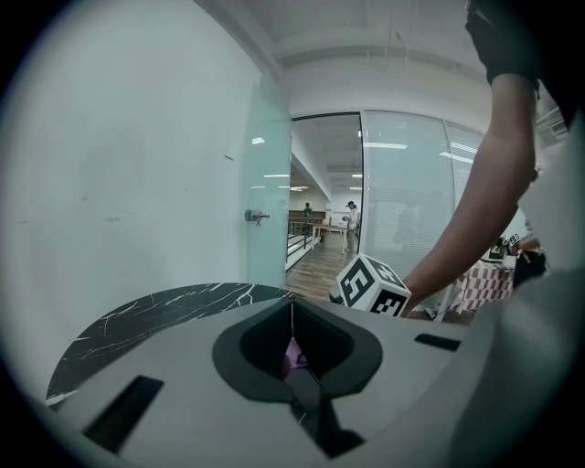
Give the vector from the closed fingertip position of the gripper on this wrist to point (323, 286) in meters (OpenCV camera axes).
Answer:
(0.533, 0.886, 2.152)

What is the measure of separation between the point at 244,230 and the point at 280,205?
24.20 inches

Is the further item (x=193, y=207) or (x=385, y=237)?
(x=385, y=237)

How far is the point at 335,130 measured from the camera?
1.661 m

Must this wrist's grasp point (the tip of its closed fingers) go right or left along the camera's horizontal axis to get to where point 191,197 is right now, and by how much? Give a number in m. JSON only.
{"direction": "left", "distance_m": 0.561}

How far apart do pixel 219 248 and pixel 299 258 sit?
8.175 ft

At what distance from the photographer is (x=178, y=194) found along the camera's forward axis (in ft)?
1.905

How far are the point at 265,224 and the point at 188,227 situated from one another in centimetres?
76.1

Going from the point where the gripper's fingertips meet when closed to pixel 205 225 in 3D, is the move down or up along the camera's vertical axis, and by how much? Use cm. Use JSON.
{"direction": "up", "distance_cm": 9.6}

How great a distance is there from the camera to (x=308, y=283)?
2.335 metres

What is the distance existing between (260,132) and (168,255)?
1216mm

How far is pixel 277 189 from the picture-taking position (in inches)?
57.90

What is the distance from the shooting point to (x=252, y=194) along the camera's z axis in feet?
3.690

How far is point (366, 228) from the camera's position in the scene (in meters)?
1.453

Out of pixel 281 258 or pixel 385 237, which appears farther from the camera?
pixel 281 258

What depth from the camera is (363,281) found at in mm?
151

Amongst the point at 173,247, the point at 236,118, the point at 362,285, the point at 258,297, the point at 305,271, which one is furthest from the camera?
the point at 305,271

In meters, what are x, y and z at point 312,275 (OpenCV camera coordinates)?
(0.400, 0.855, 2.634)

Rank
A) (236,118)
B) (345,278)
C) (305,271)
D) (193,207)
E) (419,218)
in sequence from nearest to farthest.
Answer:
(345,278) → (193,207) → (236,118) → (419,218) → (305,271)

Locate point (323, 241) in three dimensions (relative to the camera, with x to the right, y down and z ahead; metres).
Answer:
(0.853, 0.257, 3.699)

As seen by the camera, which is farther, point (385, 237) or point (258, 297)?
point (385, 237)

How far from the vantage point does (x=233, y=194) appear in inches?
36.87

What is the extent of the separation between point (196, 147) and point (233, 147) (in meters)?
0.300

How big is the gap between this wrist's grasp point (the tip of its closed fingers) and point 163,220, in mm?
758

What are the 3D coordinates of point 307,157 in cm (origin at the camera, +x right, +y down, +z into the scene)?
(28.2, -134.2, 228.5)

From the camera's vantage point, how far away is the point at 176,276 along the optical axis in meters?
0.589

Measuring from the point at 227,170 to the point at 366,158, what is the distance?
1456mm
